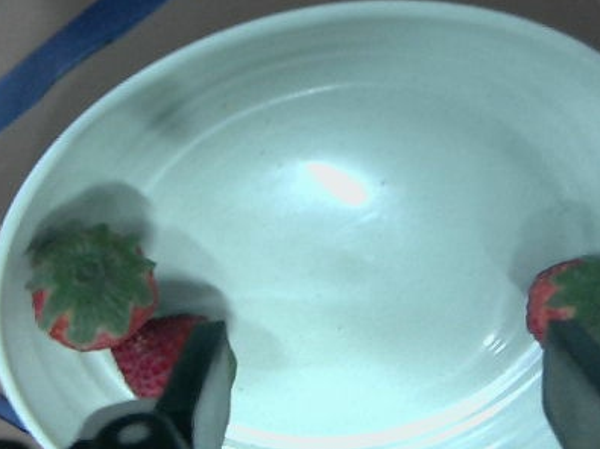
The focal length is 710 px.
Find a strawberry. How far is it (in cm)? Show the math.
Location: (91, 287)
Opposite edges: (31, 291), (155, 283)
Span in the image = sqrt((155 - 31)^2 + (291 - 283)^2) = 124 px
Real span: about 3.1 cm
Depth = focal length * real span / span in the image = 710 * 3.1 / 124 = 17.8 cm
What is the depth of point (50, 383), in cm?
20.3
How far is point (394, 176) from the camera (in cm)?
19.8
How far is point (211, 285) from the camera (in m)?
0.209
